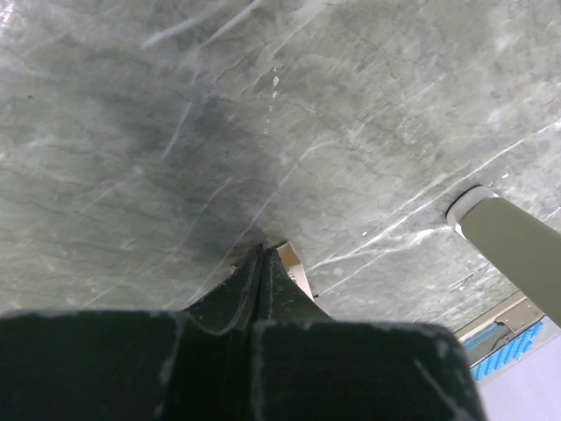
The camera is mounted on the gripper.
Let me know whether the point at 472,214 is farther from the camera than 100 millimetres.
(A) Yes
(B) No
(A) Yes
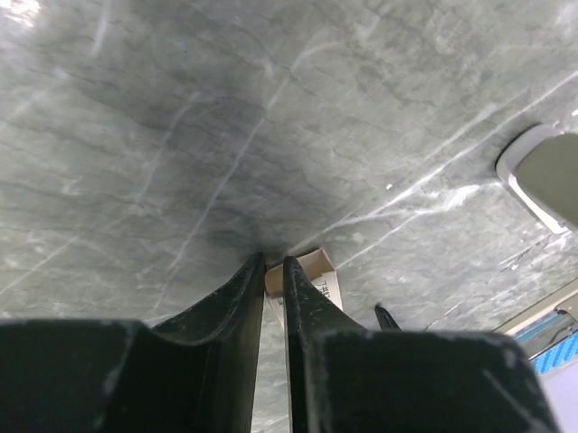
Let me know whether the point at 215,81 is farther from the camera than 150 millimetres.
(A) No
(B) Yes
(A) No
